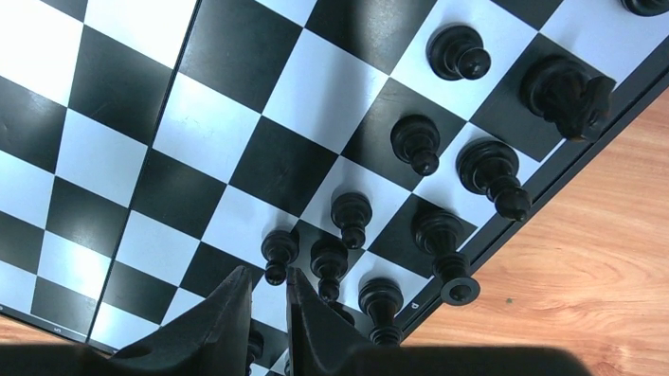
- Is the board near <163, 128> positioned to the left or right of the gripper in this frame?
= left
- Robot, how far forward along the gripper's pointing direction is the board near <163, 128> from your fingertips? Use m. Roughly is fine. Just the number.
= 0.04
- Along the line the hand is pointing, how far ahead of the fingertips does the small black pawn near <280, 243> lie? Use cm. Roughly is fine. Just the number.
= 2
